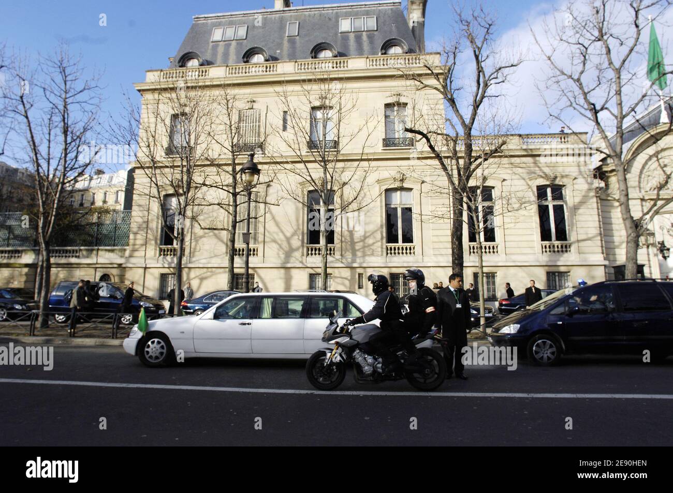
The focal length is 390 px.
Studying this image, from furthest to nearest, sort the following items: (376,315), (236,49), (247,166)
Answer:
(236,49) > (247,166) > (376,315)

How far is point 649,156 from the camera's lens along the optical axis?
73.3ft

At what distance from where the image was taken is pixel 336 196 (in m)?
21.9

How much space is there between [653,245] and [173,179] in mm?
26004

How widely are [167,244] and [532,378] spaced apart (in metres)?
21.1

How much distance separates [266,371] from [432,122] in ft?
51.6

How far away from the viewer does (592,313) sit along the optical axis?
8.27 metres

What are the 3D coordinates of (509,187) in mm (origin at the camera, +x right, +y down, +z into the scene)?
(9505, -3268, 21562)

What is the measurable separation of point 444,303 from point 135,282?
2047 cm

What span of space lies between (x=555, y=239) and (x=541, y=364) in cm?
1544

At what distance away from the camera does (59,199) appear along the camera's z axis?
15.3 metres

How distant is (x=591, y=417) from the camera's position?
4.76m

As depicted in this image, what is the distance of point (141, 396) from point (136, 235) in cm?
1966

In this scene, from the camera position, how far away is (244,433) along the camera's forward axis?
166 inches

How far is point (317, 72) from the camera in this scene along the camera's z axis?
22.3m

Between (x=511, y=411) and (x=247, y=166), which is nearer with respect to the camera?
(x=511, y=411)

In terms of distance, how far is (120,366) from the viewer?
8156 millimetres

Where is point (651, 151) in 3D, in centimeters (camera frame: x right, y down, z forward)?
(1838, -553, 2292)

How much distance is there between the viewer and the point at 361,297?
8.00 meters

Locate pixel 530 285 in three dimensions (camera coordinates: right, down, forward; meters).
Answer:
(7.69, 1.54, 15.53)

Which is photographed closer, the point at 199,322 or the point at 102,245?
the point at 199,322

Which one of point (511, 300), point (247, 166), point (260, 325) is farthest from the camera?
point (511, 300)

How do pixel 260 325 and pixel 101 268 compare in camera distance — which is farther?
pixel 101 268
